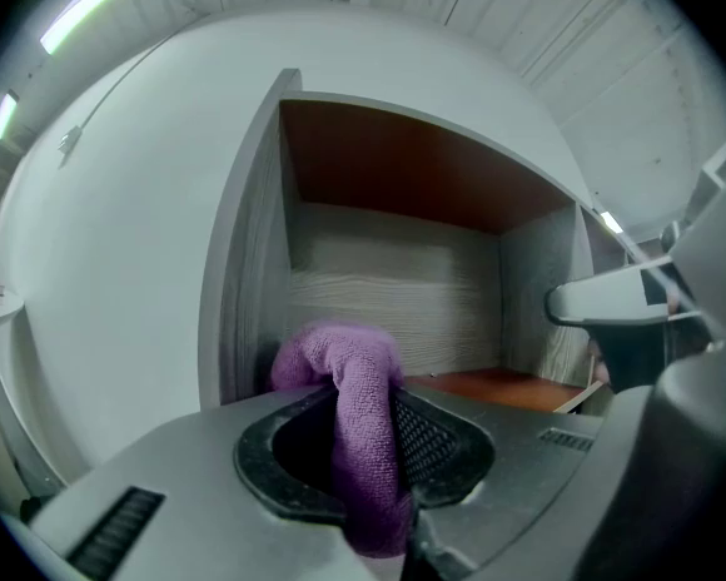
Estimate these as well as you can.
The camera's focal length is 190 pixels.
Query: What's the spatial distance between the spot at pixel column 443, row 142 and the grey wood-grain shelf near column 393, row 297 (centimetres)? No need to be exact. Spell it out.
Result: Sixteen centimetres.
Query: what depth is the purple cloth near column 364, row 416 at
I need it in centimetres. No need to be exact. Spell it out.
Result: Seven centimetres.
Query: Which of the grey wood-grain shelf near column 393, row 297 and the spot at pixel column 248, row 218 is at the greater distance from the camera?
Result: The grey wood-grain shelf near column 393, row 297.
Query: dist the spot at pixel column 456, row 337 to the purple cloth near column 364, row 416 (centimetres)? No need to be exact. Spell it out.
Result: Twenty centimetres.
Query: Pick the nearer of the spot at pixel column 456, row 337 and the spot at pixel column 199, row 396.
Result: The spot at pixel column 199, row 396.
Query: Let me know the depth of the spot at pixel column 334, row 288. I need it in centimetres. No need to be exact. Spell it out.
Result: Twenty-one centimetres.
Query: Which is the closer of the two, the spot at pixel column 278, row 407 or the spot at pixel column 357, row 223?
Result: The spot at pixel column 278, row 407.
Query: From the camera's point of view, is the spot at pixel column 443, row 142 more than 8 centimetres away? Return a boolean.
Result: True
